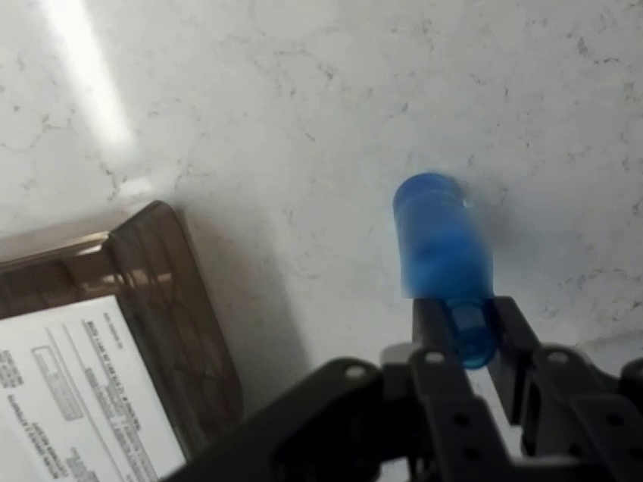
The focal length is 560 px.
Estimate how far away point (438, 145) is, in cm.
25.9
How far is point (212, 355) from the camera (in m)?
0.27
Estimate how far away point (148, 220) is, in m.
0.23
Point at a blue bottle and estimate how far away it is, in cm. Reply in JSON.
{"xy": [446, 258], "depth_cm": 17.5}
